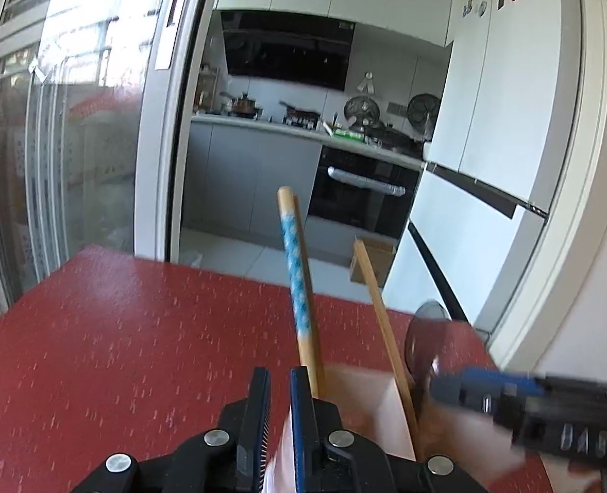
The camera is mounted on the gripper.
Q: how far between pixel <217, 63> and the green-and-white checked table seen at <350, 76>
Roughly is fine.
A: The camera can't see the green-and-white checked table from here.
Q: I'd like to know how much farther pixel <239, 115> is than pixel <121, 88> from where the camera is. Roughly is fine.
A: Just about 1496 mm.
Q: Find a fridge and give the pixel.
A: <485, 190>
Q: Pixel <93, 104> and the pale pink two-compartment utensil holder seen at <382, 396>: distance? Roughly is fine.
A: Around 671 mm, point to point.
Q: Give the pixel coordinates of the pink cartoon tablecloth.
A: I don't see any pink cartoon tablecloth in this image.
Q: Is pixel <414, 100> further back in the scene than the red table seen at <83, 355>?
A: Yes
